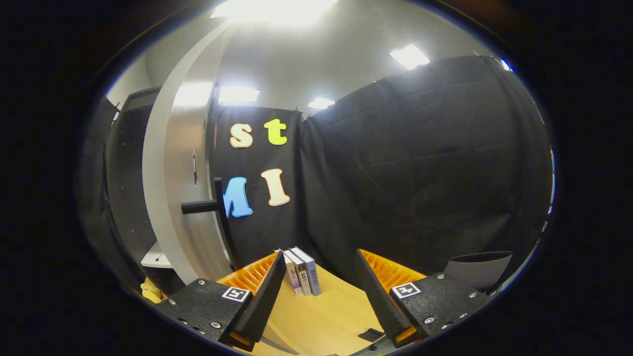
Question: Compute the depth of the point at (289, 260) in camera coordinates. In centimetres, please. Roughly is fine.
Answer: 56 centimetres

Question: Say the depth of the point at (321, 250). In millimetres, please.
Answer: 1340 millimetres

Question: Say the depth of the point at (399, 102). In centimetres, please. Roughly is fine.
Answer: 69 centimetres

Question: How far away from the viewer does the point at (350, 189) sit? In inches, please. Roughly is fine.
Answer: 43 inches

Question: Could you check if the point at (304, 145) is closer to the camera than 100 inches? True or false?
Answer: true

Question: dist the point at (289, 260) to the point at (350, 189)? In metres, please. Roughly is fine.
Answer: 0.70 metres

